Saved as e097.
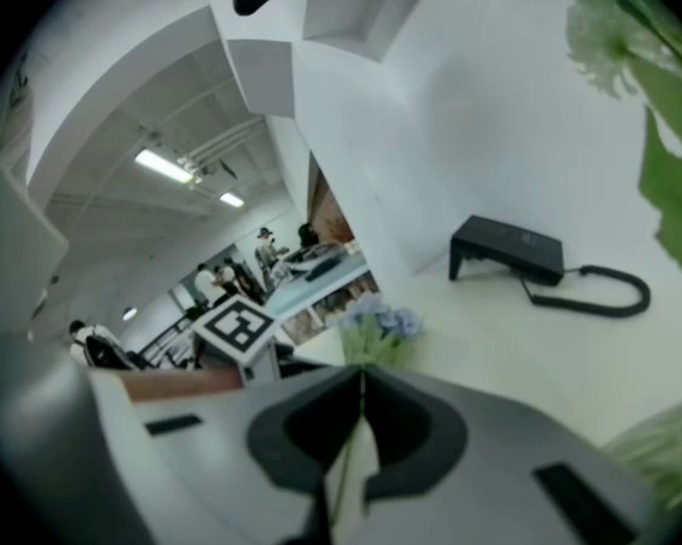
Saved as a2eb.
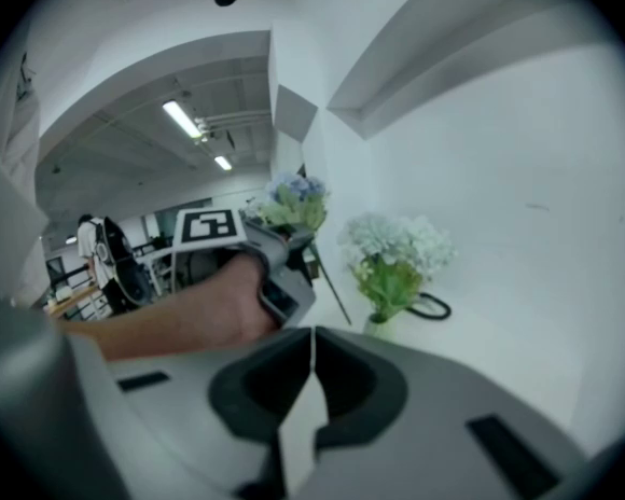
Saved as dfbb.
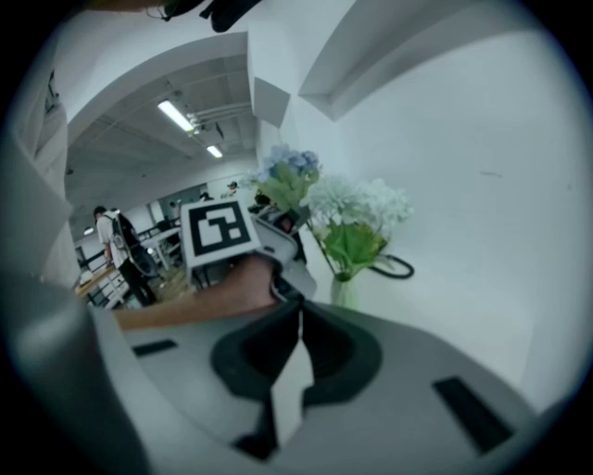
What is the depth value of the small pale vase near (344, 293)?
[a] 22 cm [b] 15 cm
[a]
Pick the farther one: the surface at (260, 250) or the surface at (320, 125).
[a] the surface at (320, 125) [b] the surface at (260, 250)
[a]
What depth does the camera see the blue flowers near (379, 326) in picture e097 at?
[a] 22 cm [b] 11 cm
[a]
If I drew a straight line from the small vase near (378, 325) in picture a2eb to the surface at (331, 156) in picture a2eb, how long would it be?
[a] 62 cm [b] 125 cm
[a]
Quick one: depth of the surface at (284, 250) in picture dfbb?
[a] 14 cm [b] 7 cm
[a]
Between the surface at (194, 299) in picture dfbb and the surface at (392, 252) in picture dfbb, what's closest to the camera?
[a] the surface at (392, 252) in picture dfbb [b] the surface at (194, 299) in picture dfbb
[b]
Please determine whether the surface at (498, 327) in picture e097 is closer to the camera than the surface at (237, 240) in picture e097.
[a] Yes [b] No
[a]
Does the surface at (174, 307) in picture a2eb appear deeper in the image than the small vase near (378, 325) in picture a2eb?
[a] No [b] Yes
[a]
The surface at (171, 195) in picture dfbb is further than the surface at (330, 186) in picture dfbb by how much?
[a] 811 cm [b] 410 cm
[b]
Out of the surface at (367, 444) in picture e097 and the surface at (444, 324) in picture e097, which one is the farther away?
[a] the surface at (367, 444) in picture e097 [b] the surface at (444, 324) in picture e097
[b]
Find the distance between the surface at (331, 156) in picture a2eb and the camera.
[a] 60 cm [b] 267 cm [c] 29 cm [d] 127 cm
[a]
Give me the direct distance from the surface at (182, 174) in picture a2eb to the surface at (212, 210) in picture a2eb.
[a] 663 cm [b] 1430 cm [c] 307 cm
[a]
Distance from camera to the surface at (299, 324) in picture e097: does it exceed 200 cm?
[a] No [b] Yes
[b]
